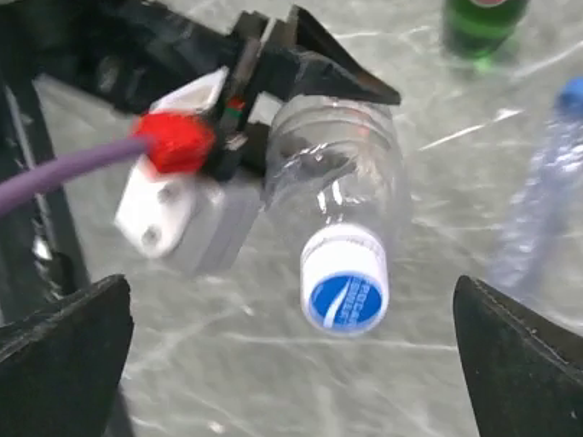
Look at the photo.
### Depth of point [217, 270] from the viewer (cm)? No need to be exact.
~23 cm

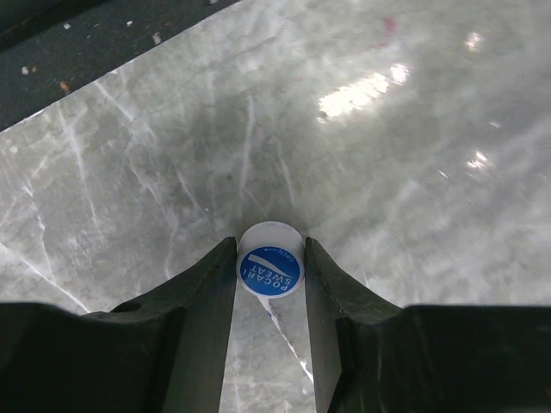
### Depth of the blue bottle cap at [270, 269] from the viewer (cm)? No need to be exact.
~14 cm

